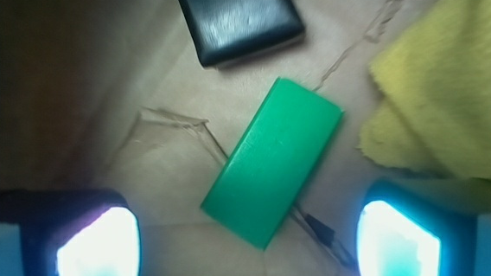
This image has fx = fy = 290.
Give your best guess for how wide the green block is. I need it in inches. Just the number.
1.1
Is the green block or the yellow cloth at pixel (x=444, y=119) the nearer one?
yellow cloth
How long is the green block, measured along its longest visible side (inches)? Just the number.
2.4
